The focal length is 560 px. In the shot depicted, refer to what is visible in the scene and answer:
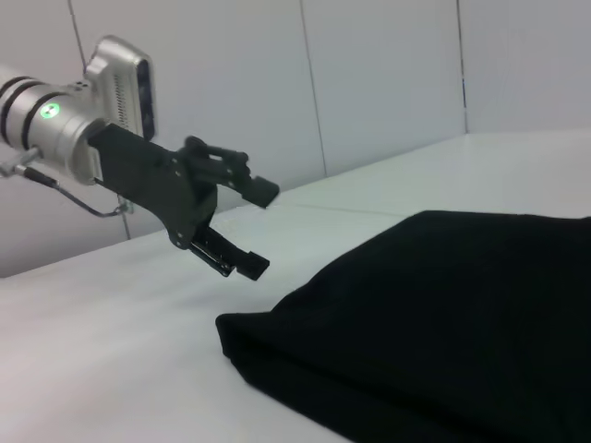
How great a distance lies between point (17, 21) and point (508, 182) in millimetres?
686

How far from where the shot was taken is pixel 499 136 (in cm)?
116.5

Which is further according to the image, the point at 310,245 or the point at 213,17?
the point at 213,17

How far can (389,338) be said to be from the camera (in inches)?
14.50

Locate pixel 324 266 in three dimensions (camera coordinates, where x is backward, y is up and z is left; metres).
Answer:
(-0.540, -0.042, -0.023)

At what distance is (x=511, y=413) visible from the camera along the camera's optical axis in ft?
0.895

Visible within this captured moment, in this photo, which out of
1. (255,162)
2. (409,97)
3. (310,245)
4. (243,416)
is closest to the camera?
(243,416)

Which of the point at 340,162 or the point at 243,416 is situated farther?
the point at 340,162

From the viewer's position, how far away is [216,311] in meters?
0.475

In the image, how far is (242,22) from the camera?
36.45 inches

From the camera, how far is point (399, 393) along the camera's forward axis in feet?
1.001

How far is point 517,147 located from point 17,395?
0.885 meters

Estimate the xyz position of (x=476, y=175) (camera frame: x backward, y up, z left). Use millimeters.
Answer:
(-840, 71, -263)

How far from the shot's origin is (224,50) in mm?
915

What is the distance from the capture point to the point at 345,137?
108.4 centimetres

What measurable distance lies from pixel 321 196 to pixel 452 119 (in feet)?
1.616

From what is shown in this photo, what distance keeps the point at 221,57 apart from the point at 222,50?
1.2 cm

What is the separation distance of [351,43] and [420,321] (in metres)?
0.785

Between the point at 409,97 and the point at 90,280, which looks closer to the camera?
the point at 90,280

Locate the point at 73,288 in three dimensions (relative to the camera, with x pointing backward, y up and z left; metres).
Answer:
(-0.615, -0.072, 0.248)

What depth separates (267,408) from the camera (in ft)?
1.045

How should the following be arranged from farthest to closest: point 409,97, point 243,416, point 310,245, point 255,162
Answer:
point 409,97, point 255,162, point 310,245, point 243,416

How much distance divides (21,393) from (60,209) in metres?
0.464
